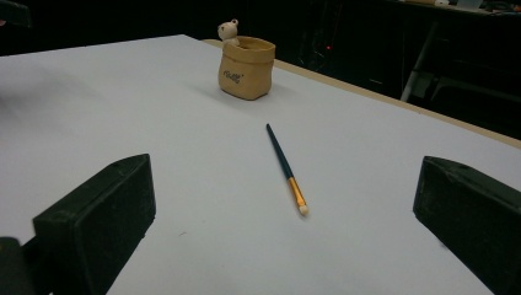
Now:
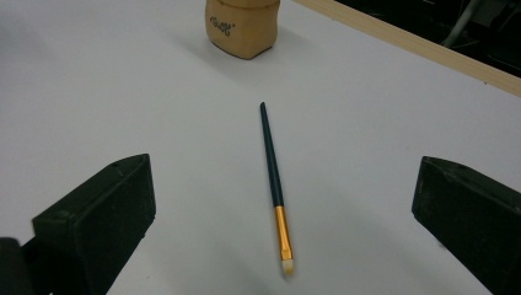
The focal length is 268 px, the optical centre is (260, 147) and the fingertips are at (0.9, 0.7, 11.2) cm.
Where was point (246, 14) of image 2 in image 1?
[251, 67]
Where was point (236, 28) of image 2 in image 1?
[244, 77]
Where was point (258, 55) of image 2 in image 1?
[259, 98]
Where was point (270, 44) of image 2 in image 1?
[267, 91]
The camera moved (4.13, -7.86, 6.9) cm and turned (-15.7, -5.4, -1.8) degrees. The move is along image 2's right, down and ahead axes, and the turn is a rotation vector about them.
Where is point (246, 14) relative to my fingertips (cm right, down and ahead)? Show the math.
Match in image 1: (251, 67)
Lens distortion: small
With the camera's turn undone = (251, 67) rotated by (15.7, 5.4, 1.8) degrees = (281, -23)
Disparity in y = -23 - 14 = -37 px
Pixels from centre = -23 - 147 = -170 px
Depth = (focal length * move down - pixels from centre * move ahead) / disparity = (268 * (-7.86) - (-170) * 6.9) / (-37) = (-2106.48 - (-1173)) / (-37) = -933.48 / (-37) = 25.2 cm
Right of the camera = (x - centre x) * depth / focal length = (246 - 260) * 25.2 / 268 = -1.3 cm
Down from the camera = (y - centre y) * depth / focal length = (14 - 147) * 25.2 / 268 = -12.5 cm
From the fingertips = (right, down, depth) - fingertips = (-1.3, -12.5, 25.2) - (0.9, 0.7, 11.2) = (-2.2, -13.2, 14.0) cm
Between the fingers? no
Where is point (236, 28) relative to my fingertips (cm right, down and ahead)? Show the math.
Match in image 1: (244, 77)
Lens distortion: small
With the camera's turn undone = (244, 77) rotated by (15.7, 5.4, 1.8) degrees = (273, -10)
Disparity in y = -10 - 28 = -38 px
Pixels from centre = -10 - 147 = -157 px
Depth = (focal length * move down - pixels from centre * move ahead) / disparity = (268 * (-7.86) - (-157) * 6.9) / (-38) = (-2106.48 - (-1083.3)) / (-38) = -1023.18 / (-38) = 26.9 cm
Right of the camera = (x - centre x) * depth / focal length = (236 - 260) * 26.9 / 268 = -2.4 cm
Down from the camera = (y - centre y) * depth / focal length = (28 - 147) * 26.9 / 268 = -11.9 cm
From the fingertips = (right, down, depth) - fingertips = (-2.4, -11.9, 26.9) - (0.9, 0.7, 11.2) = (-3.3, -12.6, 15.7) cm
Between the fingers? no
